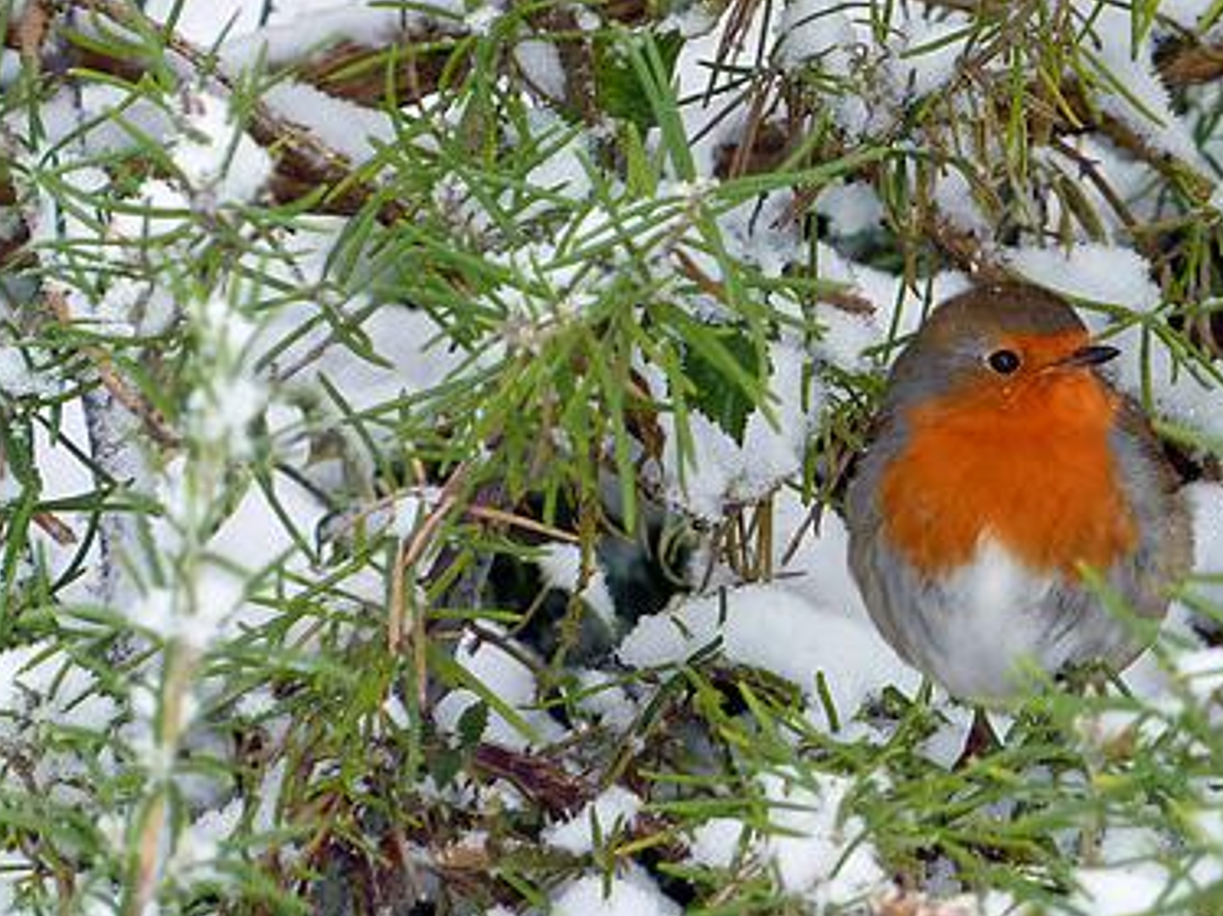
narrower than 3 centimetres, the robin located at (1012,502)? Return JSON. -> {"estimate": false}
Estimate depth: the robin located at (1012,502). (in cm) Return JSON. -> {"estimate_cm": 90.0}
